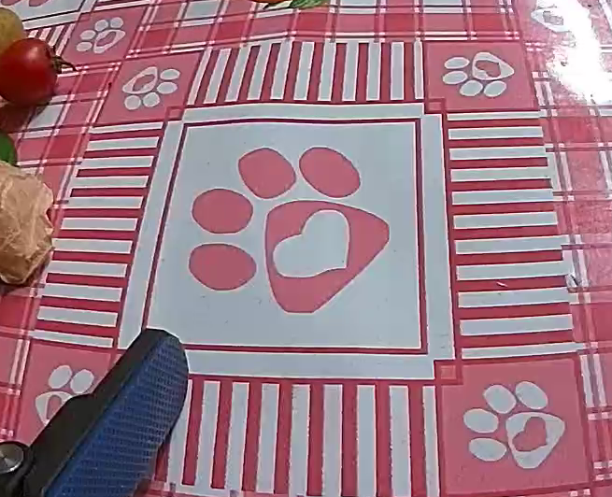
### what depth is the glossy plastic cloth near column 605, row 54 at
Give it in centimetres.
Close to 14.5 cm.

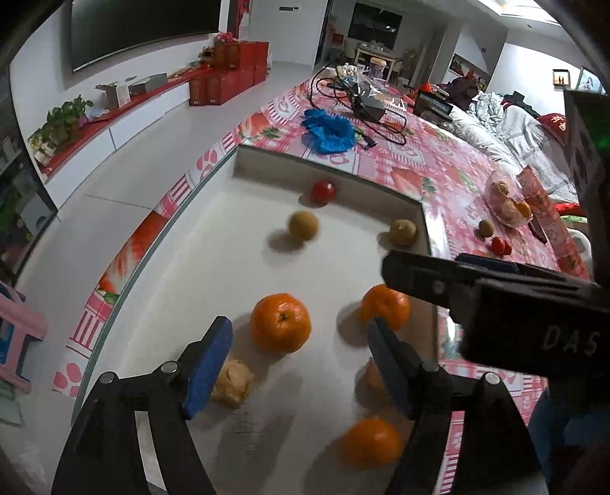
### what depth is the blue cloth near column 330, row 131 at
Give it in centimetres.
Close to 33.1 cm.

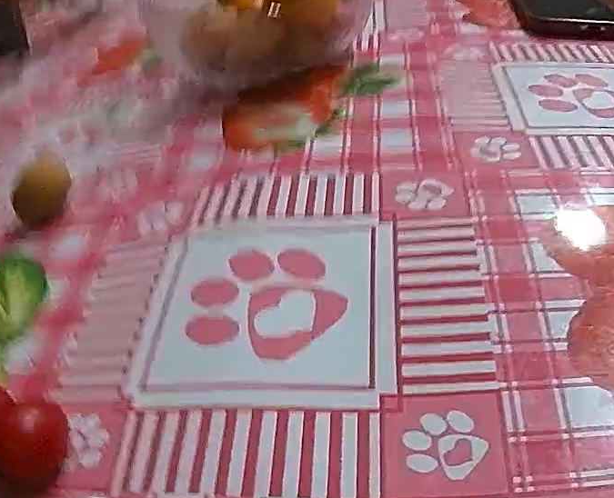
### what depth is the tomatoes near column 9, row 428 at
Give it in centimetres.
Close to 12.1 cm.

